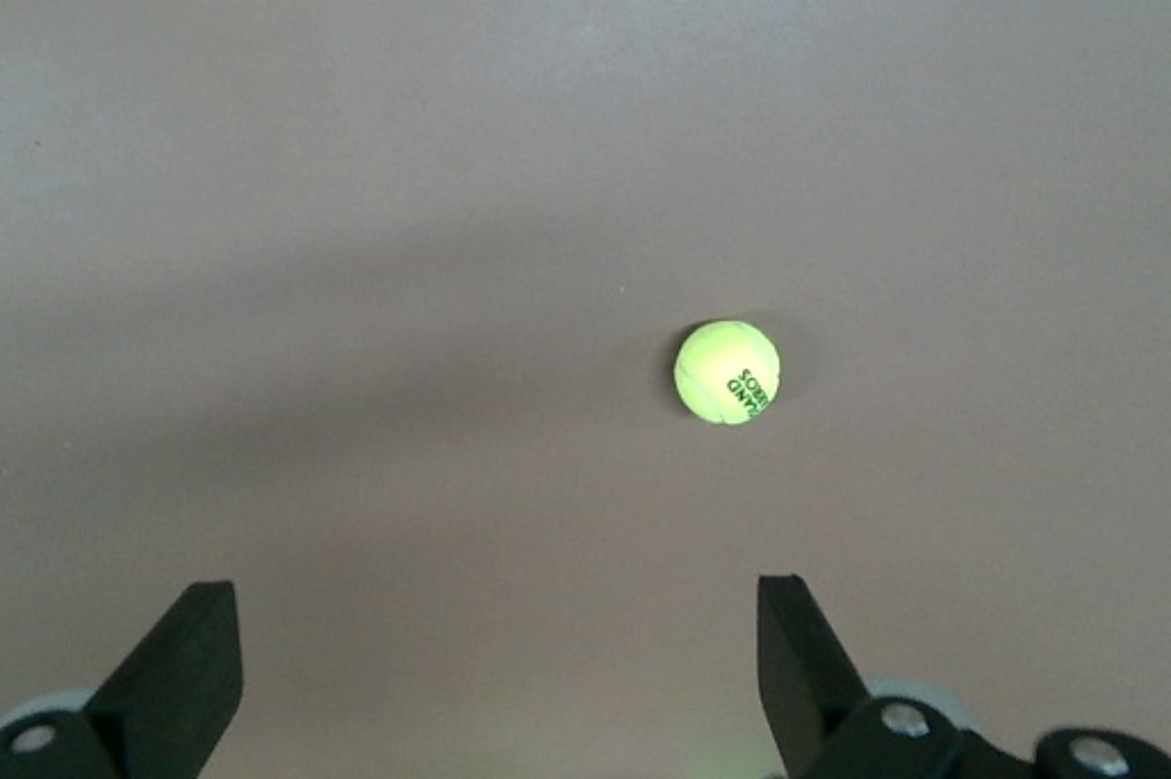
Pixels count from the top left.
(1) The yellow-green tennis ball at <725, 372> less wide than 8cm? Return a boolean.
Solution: true
